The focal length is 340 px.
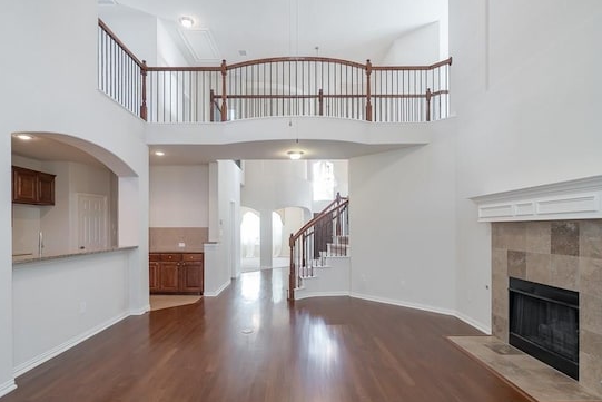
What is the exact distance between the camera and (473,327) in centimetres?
455

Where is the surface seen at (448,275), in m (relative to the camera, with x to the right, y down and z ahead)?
(2.30, 1.17, 5.29)

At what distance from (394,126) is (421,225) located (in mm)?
1693

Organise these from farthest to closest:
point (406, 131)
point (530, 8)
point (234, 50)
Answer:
point (234, 50) → point (406, 131) → point (530, 8)

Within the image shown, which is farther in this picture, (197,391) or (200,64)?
(200,64)

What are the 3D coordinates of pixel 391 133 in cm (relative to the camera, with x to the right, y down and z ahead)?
(148, -111, 568)

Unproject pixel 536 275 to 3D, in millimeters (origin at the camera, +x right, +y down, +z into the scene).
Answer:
(2388, 764, 3472)

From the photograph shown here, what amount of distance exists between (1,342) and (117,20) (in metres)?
6.24

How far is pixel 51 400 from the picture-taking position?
8.35ft

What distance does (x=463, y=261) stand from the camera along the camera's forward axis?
5.00 metres

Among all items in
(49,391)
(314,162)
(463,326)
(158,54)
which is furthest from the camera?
(314,162)

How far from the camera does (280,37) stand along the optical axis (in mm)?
7519

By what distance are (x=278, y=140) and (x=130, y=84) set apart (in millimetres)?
2516

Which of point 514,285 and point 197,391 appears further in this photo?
point 514,285

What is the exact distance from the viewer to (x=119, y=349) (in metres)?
3.67

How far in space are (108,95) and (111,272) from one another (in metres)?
2.40

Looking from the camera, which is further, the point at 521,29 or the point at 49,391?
the point at 521,29

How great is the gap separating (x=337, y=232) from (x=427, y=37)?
4.51 metres

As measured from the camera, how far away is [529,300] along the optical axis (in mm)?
3674

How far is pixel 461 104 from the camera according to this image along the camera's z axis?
5124mm

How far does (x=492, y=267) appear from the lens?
14.0ft

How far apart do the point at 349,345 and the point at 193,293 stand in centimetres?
390

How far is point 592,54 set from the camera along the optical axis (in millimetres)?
2848
